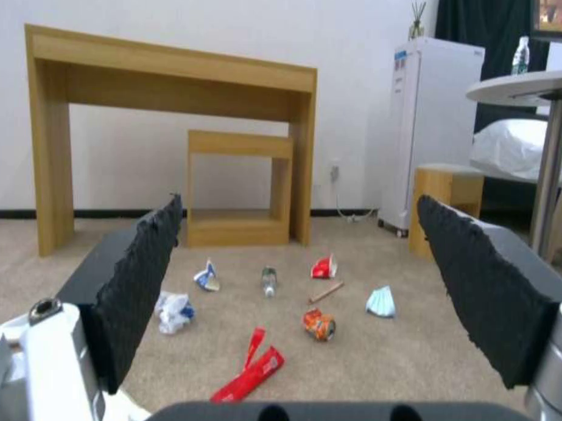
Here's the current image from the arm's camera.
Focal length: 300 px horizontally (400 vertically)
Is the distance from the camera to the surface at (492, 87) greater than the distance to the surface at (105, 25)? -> no
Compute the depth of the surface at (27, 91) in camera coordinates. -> about 1.69m
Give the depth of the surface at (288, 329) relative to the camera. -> about 0.95m
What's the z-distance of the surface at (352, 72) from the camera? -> about 2.34m
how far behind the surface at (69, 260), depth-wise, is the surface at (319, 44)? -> about 0.94m
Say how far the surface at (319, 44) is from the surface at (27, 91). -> about 1.92m
